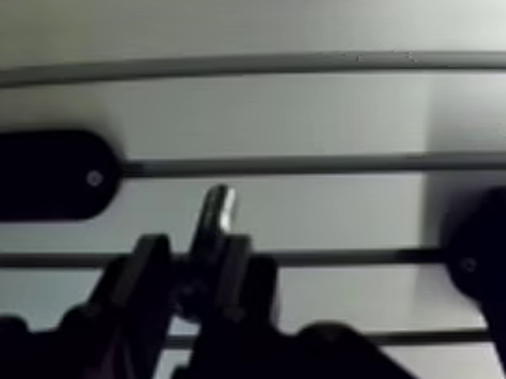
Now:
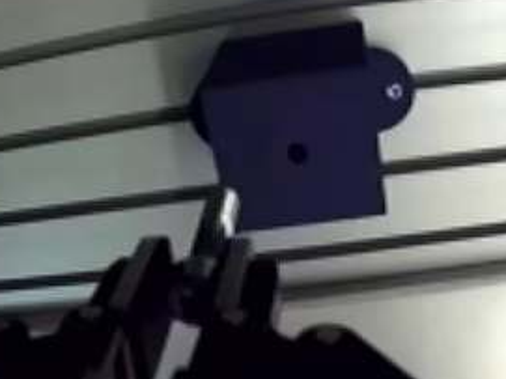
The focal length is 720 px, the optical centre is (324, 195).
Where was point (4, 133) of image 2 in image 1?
hidden
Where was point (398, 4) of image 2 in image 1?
out of view
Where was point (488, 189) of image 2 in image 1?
out of view
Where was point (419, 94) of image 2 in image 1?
out of view
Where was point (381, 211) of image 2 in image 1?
out of view
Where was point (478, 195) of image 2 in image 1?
out of view
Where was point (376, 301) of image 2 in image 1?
out of view
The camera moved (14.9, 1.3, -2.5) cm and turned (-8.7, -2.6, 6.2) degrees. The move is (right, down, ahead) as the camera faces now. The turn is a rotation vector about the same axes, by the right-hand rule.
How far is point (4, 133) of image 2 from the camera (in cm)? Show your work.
Same point in image 1: hidden, so can't triangulate
Depth: about 38.9 cm
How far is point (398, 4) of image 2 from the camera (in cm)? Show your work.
Same point in image 1: out of view, so can't triangulate
Depth: about 35.6 cm
